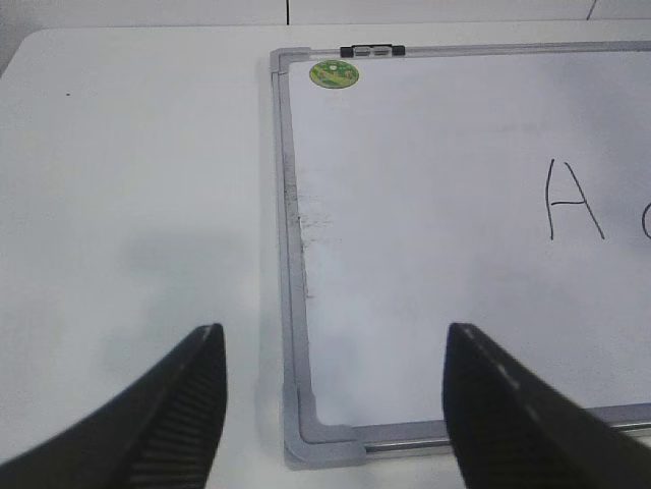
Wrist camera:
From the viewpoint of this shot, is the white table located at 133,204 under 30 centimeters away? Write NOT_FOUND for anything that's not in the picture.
No
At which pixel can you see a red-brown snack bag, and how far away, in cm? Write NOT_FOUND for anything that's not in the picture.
NOT_FOUND
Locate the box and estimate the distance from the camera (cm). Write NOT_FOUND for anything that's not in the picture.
NOT_FOUND
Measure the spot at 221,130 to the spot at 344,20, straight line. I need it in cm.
23.3 centimeters
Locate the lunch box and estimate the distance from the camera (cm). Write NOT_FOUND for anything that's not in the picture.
NOT_FOUND
